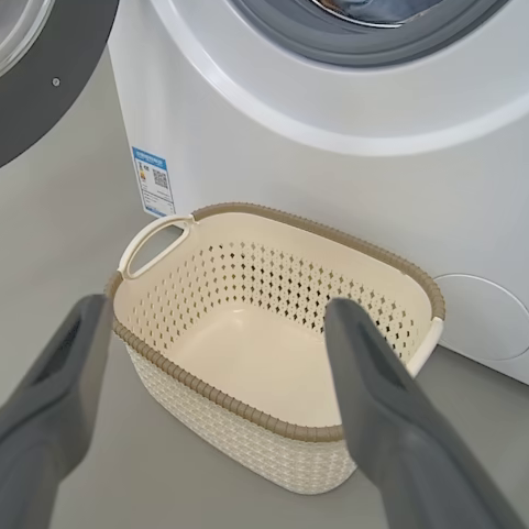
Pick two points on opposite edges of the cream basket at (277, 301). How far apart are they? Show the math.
True size ≈ 23.7 cm
Opposite edges: (192, 430), (327, 228)
Size in pixels = √((327 - 192)² + (430 - 228)²) = 243 px
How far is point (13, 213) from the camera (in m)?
0.850
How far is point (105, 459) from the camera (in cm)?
50.5
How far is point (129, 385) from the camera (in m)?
0.571
